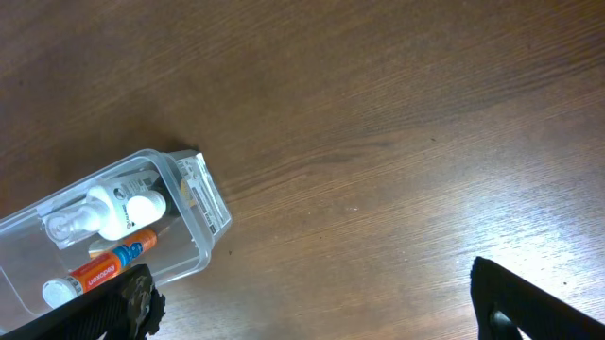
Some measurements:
Query: How far must you still advance to be level with the white cap located at (146,206), in mm? Return JSON.
Result: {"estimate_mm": 172}
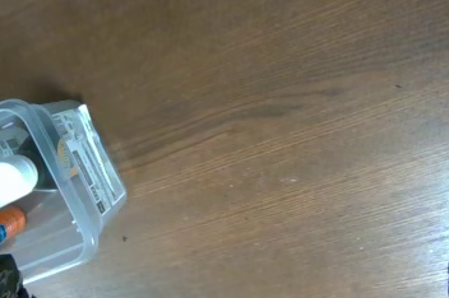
Query: How far must you still advance to be level with the white cap located at (10,176), in mm? Return JSON.
Result: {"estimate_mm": 172}
